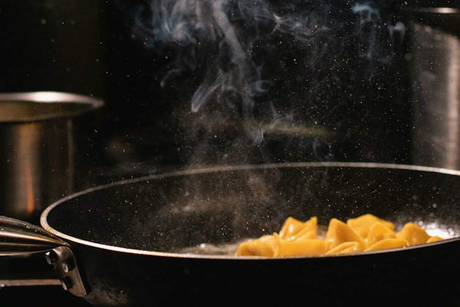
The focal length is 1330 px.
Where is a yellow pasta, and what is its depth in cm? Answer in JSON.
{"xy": [335, 237], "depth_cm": 82.2}
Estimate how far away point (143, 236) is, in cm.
91.7
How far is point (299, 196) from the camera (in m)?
0.966
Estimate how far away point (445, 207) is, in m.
0.920
